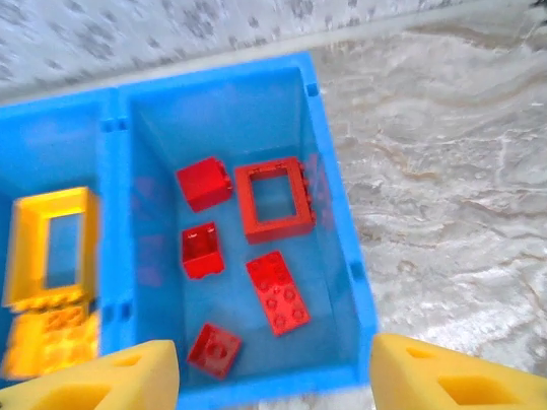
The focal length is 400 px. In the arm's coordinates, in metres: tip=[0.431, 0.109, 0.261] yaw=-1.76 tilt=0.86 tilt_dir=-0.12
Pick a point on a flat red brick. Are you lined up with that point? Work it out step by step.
Flat red brick: pixel (278, 291)
Spot straight below the gripper: (295, 371)
Gap right in the picture ~ -0.013 m
Gap up in the picture ~ 0.061 m
Picture right, in the arm's axes = (cos(yaw), sin(yaw)) = (cos(-1.76), sin(-1.76)) = (-0.188, -0.982)
Picture up, in the arm's axes = (-sin(yaw), cos(yaw)) = (0.982, -0.188)
Move = gap right * picture right + gap up * picture up = -0.013 * (-0.188, -0.982) + 0.061 * (0.982, -0.188) = (0.062, 0.001) m
New position = tip + move = (0.431, 0.109) + (0.062, 0.001) = (0.493, 0.110) m
Distance to move = sqrt(0.062**2 + 0.001**2) = 0.062 m
Lined up (within 0.02 m)? 0.062 >= 0.02, so no
